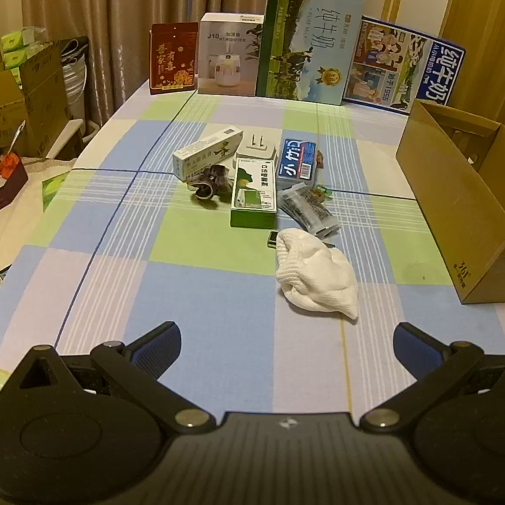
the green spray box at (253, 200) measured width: 5.4 centimetres
